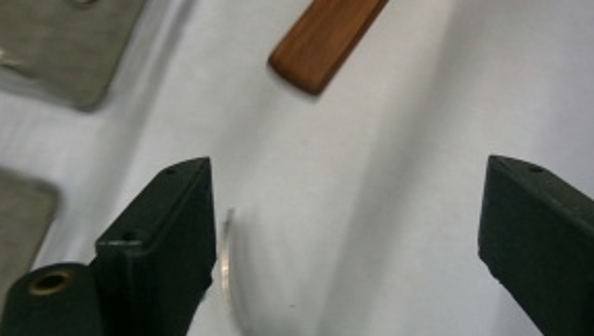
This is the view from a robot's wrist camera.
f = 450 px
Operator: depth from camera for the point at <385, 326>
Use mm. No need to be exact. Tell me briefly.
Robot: Looks like 162mm.
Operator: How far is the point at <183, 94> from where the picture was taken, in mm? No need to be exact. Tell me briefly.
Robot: Looks like 204mm.
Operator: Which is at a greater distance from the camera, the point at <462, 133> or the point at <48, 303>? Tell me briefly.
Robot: The point at <462, 133>, it's more distant.
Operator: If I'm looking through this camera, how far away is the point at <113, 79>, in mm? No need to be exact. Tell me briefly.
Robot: Its depth is about 209mm.
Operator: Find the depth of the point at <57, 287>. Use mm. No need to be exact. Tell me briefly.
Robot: 67mm, roughly.
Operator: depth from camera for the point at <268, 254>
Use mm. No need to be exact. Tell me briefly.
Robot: Roughly 178mm.
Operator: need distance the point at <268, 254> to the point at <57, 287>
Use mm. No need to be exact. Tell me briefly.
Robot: Just about 114mm.
